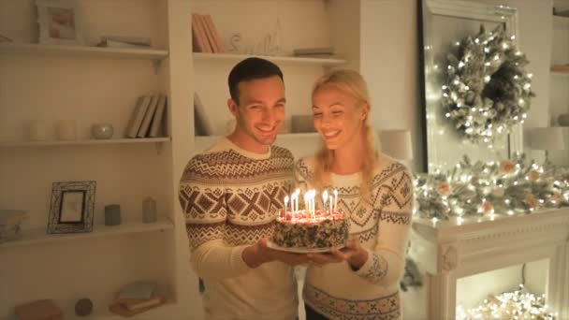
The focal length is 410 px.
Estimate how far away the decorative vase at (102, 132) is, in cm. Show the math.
Opposite edges: (90, 131), (113, 131)
Real size ≈ 12.8 cm
Size in the image = 113 - 90 = 23 px
Distance = focal length * real size / size in the image = 410 * 12.8 / 23 = 228.2 cm
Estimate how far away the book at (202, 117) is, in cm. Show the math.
Opposite edges: (196, 93), (199, 136)
Real size ≈ 26.0 cm
Size in the image = sqrt((199 - 196)^2 + (136 - 93)^2) = 43 px
Distance = focal length * real size / size in the image = 410 * 26.0 / 43 = 247.9 cm
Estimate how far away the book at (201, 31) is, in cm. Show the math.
Opposite edges: (194, 13), (205, 53)
Real size ≈ 25.0 cm
Size in the image = sqrt((205 - 194)^2 + (53 - 13)^2) = 41 px
Distance = focal length * real size / size in the image = 410 * 25.0 / 41 = 250.0 cm
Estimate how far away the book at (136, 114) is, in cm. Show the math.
Opposite edges: (145, 95), (129, 138)
Real size ≈ 26.2 cm
Size in the image = sqrt((145 - 129)^2 + (138 - 95)^2) = 46 px
Distance = focal length * real size / size in the image = 410 * 26.2 / 46 = 233.5 cm
